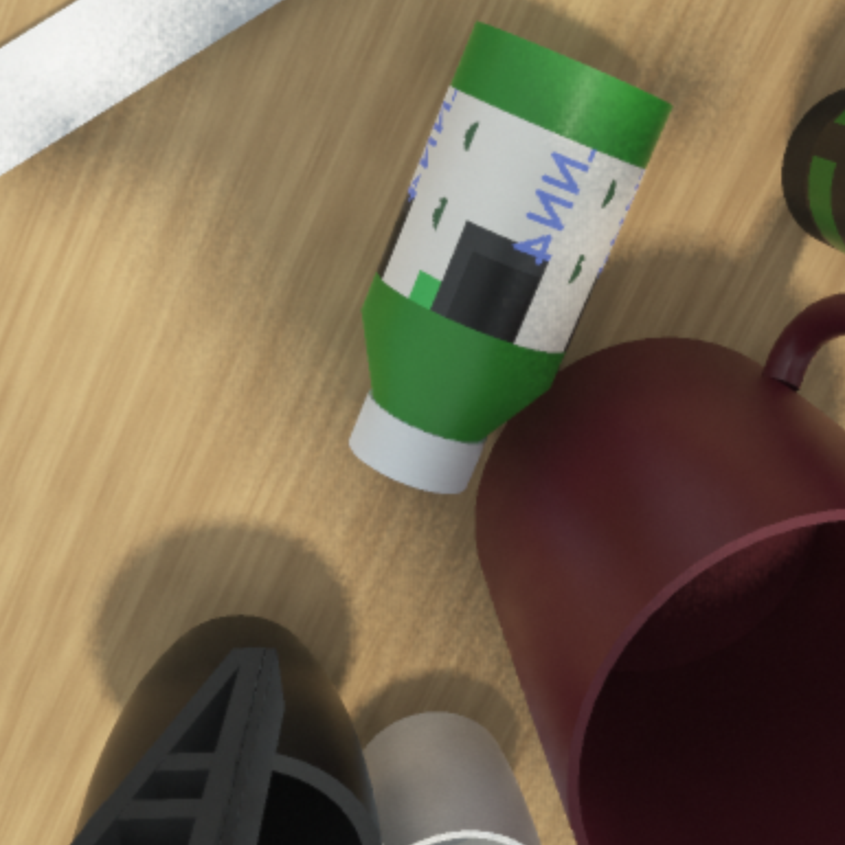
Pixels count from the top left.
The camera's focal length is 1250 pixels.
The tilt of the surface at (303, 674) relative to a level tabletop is 81°.
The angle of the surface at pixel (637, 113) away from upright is 60°.
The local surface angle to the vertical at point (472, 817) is 0°.
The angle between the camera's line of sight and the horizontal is 69°.
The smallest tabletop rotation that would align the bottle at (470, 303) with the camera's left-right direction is 68°.
